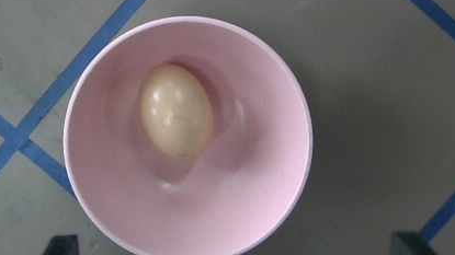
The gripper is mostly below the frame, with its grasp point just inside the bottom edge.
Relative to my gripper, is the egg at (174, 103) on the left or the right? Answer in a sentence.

The lateral correction needed for the egg at (174, 103) is to the left.

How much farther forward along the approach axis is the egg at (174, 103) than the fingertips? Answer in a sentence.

To be level with the egg at (174, 103), the gripper must still advance 0.143 metres.

